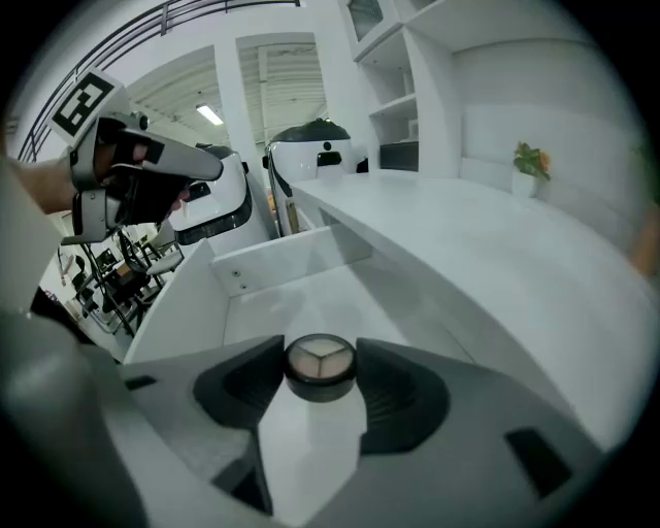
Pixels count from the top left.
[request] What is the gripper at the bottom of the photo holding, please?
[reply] A small round compact with a dark rim
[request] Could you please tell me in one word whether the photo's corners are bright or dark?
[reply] Dark
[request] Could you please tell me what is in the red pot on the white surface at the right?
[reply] The pot is actually white rather than red, and it holds a small plant with green and orange parts.
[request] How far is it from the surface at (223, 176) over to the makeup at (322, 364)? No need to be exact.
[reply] 99 cm
